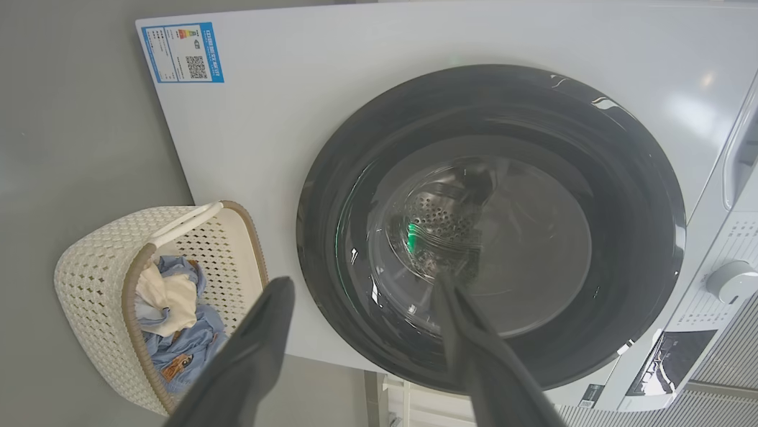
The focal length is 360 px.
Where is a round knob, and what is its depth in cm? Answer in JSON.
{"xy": [733, 281], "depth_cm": 39.4}
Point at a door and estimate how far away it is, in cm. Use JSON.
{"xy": [633, 209], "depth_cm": 36.7}
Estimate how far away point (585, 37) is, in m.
0.324
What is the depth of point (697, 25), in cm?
29.1
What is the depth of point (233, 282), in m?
0.570
